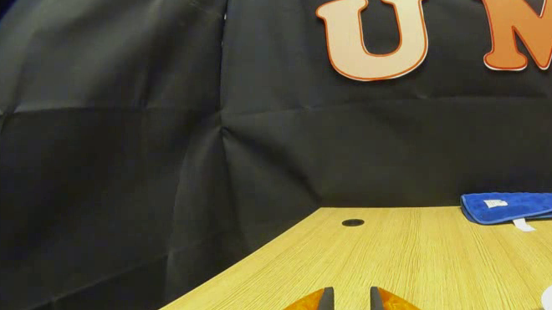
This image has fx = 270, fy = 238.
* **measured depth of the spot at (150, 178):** 25 inches
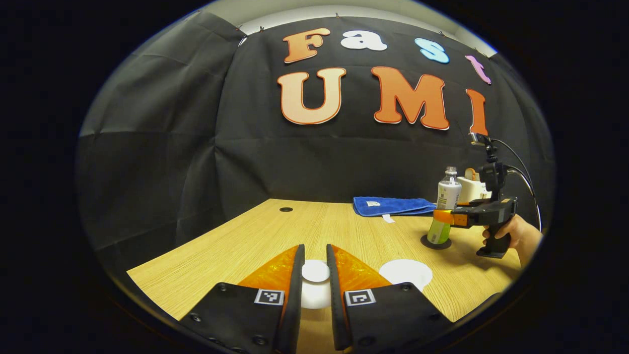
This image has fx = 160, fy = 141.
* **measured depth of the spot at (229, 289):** 2 inches
